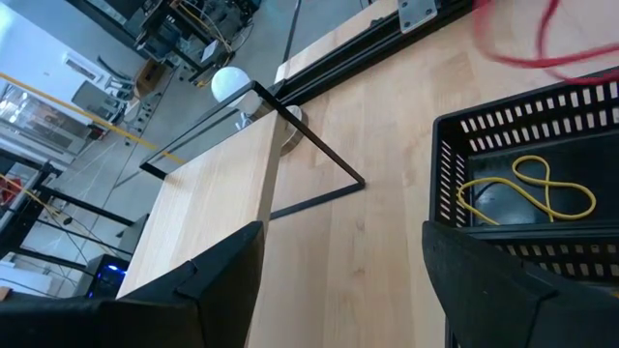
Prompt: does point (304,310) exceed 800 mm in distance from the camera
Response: No

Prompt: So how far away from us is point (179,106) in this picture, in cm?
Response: Approximately 426.7 cm

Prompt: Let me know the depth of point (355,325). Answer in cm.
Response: Approximately 29.4 cm

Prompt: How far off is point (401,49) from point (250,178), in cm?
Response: Approximately 32.9 cm

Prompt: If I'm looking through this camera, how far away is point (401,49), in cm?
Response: Approximately 45.7 cm

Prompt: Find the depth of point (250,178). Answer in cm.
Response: Approximately 25.6 cm

